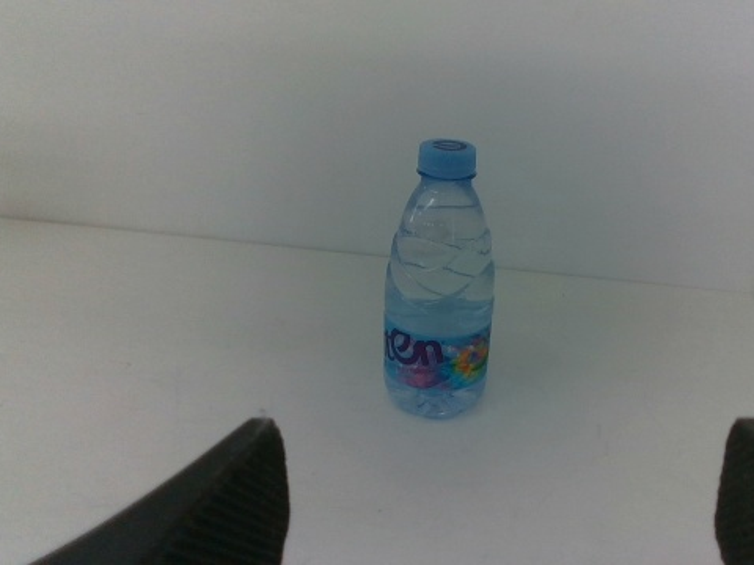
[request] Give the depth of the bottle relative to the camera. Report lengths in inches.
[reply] 15.6 in
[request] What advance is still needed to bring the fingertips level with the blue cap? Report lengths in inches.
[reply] 11.0 in
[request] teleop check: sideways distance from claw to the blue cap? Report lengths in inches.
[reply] Left by 0.7 in
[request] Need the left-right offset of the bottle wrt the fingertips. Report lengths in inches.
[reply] Left by 0.9 in
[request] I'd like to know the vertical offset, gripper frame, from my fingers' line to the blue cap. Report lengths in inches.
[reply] Up by 0.1 in
